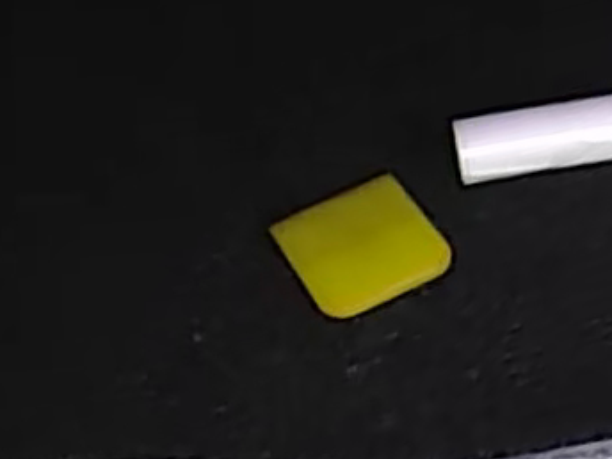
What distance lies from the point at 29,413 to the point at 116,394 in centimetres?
3.8

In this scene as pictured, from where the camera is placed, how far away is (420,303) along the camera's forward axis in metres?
0.518

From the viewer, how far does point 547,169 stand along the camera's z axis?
559 millimetres

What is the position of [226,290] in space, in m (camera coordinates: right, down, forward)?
(-0.036, 0.028, 0.547)

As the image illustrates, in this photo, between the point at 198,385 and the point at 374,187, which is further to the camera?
the point at 374,187

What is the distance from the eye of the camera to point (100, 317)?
554 millimetres

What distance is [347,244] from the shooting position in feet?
1.790

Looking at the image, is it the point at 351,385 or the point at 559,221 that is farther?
the point at 559,221

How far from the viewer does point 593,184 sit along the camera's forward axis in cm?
55.7

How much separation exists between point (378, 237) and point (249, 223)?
0.067 metres

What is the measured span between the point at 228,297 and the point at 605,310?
0.169 metres

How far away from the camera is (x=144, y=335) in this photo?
54.2cm

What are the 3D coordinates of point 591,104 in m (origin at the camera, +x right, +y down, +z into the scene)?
(0.134, -0.059, 0.551)

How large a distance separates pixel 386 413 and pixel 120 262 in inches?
6.66

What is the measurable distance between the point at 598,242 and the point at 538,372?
0.079 metres

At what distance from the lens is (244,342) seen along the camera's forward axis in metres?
0.525

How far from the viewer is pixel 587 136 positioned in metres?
0.550

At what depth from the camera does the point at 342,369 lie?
50.0 centimetres

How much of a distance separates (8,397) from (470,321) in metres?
0.205

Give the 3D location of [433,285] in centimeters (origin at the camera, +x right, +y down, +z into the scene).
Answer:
(5.6, 2.5, 52.1)
